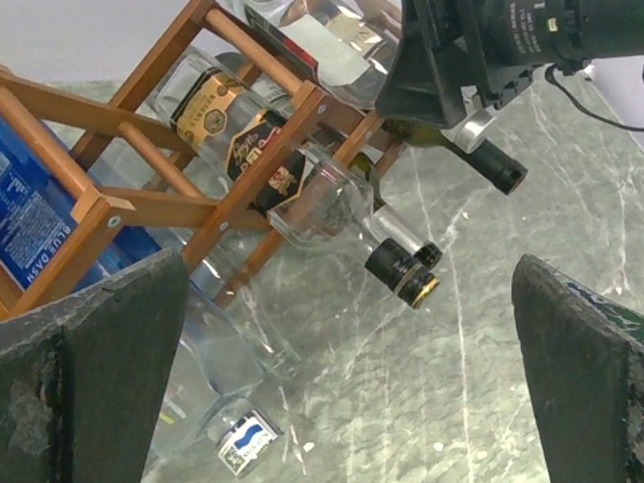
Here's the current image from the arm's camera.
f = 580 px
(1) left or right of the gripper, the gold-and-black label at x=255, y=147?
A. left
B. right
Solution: A.
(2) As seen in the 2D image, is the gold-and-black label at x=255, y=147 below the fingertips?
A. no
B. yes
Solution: A.
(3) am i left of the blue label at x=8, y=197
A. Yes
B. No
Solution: B.
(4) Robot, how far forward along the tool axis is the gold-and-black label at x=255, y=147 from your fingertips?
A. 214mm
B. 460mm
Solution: A.
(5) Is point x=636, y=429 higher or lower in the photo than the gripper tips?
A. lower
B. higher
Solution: A.
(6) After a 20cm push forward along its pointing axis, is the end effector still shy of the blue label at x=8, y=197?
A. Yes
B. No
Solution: B.
